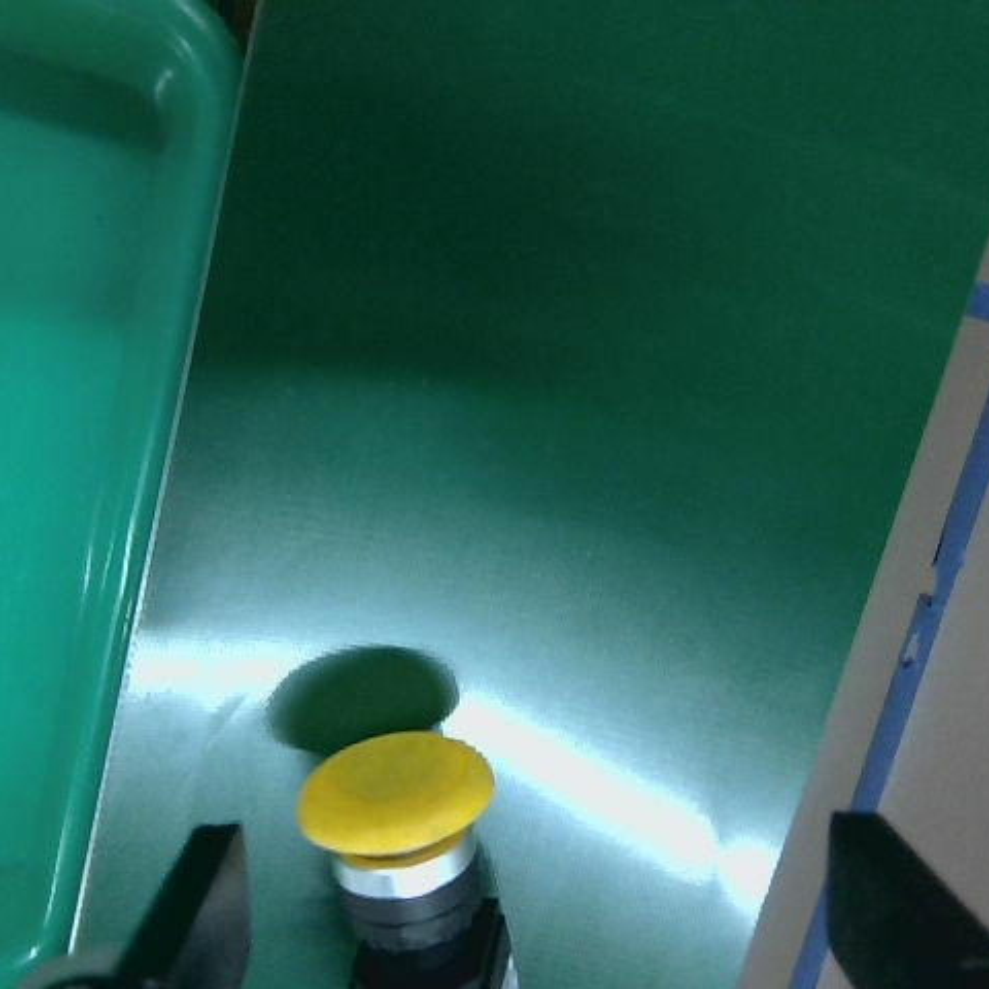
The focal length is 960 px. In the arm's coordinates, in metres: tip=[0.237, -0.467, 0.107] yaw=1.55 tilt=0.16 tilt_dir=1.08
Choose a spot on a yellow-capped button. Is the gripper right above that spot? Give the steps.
Yellow-capped button: at (394, 794)
Spot straight below the gripper: (488, 735)
Gap right in the image: about -0.021 m
Gap up in the image: about -0.003 m
Image right, in the arm's axes = (cos(yaw), sin(yaw)) = (cos(1.55), sin(1.55)) = (0.021, 1.000)
Image up, in the arm's axes = (-sin(yaw), cos(yaw)) = (-1.000, 0.021)
Move = gap right * image right + gap up * image up = -0.021 * (0.021, 1.000) + (-0.003) * (-1.000, 0.021) = (0.003, -0.021) m
Target = tip + move = (0.237, -0.467) + (0.003, -0.021) = (0.240, -0.488) m
Length of the move = sqrt(0.003^2 + (-0.021)^2) = 0.021 m
Lined up (within 0.02 m)? 0.021 >= 0.02, so no
